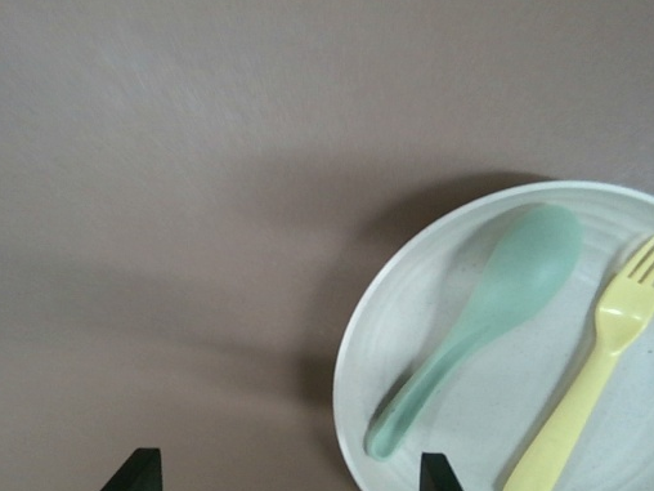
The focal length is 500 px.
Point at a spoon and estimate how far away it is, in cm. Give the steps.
Pixel: (533, 258)
Endpoints: (384, 458), (569, 211)
Span in the image = sqrt((569 - 384)^2 + (458 - 211)^2) = 309 px
True span: about 13.6 cm
Depth = focal length * true span / span in the image = 500 * 13.6 / 309 = 22.0 cm
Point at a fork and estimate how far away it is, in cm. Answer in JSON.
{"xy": [634, 294], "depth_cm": 21.8}
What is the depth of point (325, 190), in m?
0.210
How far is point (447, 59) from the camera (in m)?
0.198
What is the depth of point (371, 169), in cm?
20.8
